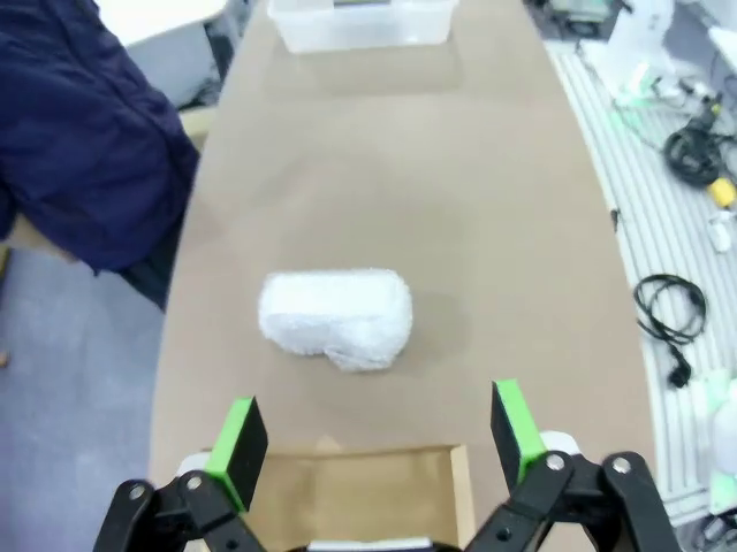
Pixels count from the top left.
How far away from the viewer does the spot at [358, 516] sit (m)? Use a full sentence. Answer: Looking through the camera, the spot at [358, 516] is about 0.388 meters away.
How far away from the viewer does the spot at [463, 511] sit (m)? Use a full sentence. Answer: Looking through the camera, the spot at [463, 511] is about 0.305 meters away.
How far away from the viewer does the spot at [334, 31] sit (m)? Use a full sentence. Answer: Looking through the camera, the spot at [334, 31] is about 0.626 meters away.
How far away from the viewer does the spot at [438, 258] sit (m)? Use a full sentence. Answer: Looking through the camera, the spot at [438, 258] is about 0.503 meters away.
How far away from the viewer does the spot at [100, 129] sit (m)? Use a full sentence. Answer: Looking through the camera, the spot at [100, 129] is about 0.494 meters away.
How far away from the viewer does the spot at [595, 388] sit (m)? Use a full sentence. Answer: Looking through the camera, the spot at [595, 388] is about 0.422 meters away.
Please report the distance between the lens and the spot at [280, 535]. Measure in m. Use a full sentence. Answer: In this image, the depth of the spot at [280, 535] is roughly 0.384 meters.
